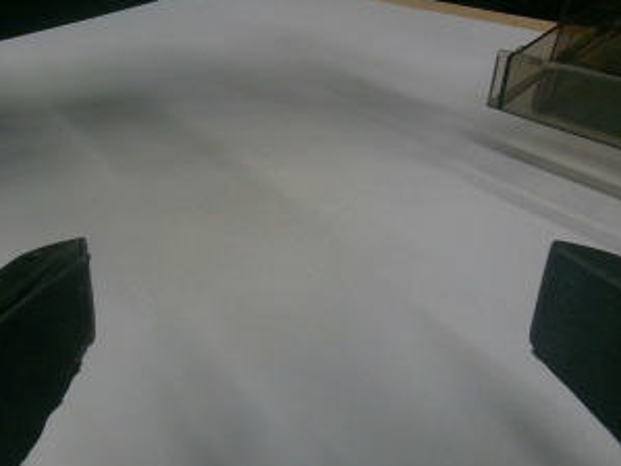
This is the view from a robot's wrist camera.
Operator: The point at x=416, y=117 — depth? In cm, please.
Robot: 30.7 centimetres
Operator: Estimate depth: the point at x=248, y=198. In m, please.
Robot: 0.247 metres
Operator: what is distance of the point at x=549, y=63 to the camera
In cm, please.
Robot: 21.8 centimetres
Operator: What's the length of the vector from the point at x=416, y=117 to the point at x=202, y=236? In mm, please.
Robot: 168 millimetres
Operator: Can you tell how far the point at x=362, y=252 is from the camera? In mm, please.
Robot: 214 millimetres
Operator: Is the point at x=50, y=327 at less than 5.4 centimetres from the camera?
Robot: no
